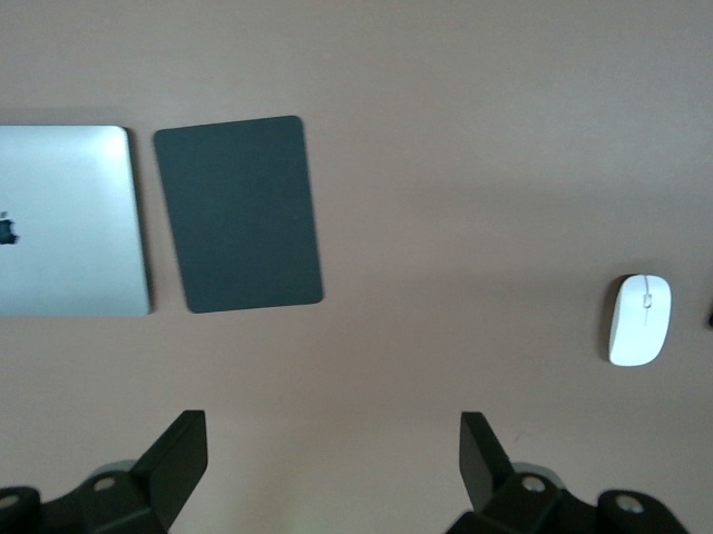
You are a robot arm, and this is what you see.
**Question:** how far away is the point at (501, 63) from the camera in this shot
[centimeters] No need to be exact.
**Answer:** about 44 cm

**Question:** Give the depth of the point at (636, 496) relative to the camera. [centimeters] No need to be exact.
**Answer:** about 10 cm

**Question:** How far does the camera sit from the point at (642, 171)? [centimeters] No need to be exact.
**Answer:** about 47 cm

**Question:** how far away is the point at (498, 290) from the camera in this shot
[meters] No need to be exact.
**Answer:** about 0.50 m

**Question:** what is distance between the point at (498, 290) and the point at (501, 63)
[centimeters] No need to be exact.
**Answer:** about 24 cm

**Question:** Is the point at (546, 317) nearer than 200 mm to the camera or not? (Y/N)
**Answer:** N

